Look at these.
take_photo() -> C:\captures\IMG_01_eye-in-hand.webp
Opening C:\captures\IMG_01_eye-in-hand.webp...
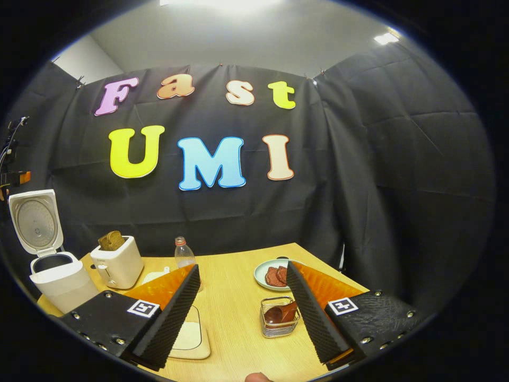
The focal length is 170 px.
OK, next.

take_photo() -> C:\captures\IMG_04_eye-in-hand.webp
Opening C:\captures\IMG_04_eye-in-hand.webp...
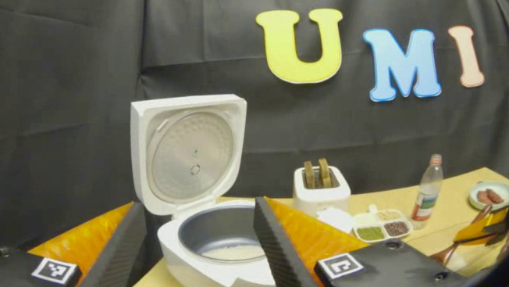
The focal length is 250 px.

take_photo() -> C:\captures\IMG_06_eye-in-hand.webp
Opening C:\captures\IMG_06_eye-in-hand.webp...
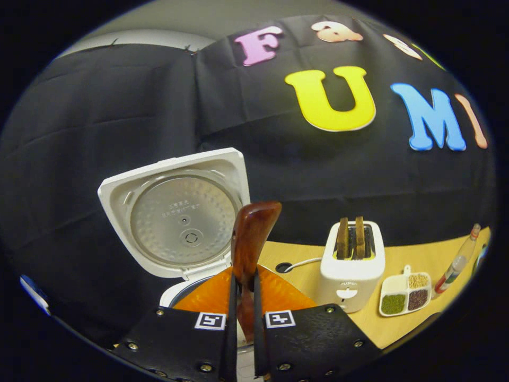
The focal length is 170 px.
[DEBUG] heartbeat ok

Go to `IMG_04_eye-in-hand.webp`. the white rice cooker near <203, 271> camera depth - 362 mm.
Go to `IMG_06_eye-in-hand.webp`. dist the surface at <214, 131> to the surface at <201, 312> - 919 mm.
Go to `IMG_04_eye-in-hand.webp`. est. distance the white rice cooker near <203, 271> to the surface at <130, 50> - 1017 mm.
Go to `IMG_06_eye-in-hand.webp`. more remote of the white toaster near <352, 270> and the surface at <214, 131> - The surface at <214, 131>.
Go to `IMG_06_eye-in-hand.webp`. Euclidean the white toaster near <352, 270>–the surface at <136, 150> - 939 mm.
